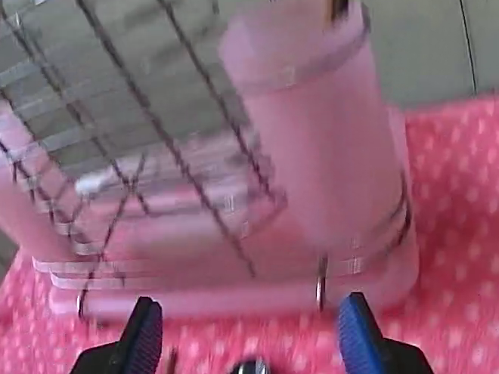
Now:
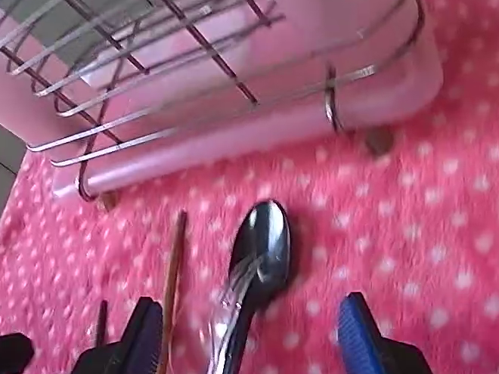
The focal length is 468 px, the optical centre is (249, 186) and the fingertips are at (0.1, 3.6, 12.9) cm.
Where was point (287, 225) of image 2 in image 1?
out of view
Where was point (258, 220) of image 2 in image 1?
out of view
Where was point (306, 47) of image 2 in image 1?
[307, 241]
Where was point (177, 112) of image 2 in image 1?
[178, 262]
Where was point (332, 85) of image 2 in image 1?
[324, 273]
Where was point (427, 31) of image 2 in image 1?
[411, 230]
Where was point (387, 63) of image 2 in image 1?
[373, 260]
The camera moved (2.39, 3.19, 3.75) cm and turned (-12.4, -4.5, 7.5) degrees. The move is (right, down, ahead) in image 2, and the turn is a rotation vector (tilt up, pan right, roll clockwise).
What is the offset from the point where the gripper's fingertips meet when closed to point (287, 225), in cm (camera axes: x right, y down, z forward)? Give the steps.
Same point in image 1: out of view, so can't triangulate
Estimated depth ≈ 21.8 cm
Right of the camera = (x - centre x) · depth / focal length = (287 - 249) · 21.8 / 468 = 1.8 cm
Down from the camera = (y - centre y) · depth / focal length = (225 - 186) · 21.8 / 468 = 1.8 cm
Offset = (right, down, depth) - fingertips = (1.8, 1.8, 21.8) - (0.1, 3.6, 12.9) = (1.7, -1.8, 8.9) cm
Would the fingertips close on that exact spot? no
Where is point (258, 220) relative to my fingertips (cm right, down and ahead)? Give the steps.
Same point in image 1: out of view, so can't triangulate
Estimated depth ≈ 22.8 cm
Right of the camera = (x - centre x) · depth / focal length = (258 - 249) · 22.8 / 468 = 0.4 cm
Down from the camera = (y - centre y) · depth / focal length = (220 - 186) · 22.8 / 468 = 1.7 cm
Offset = (right, down, depth) - fingertips = (0.4, 1.7, 22.8) - (0.1, 3.6, 12.9) = (0.3, -1.9, 9.9) cm
Would the fingertips close on that exact spot? no
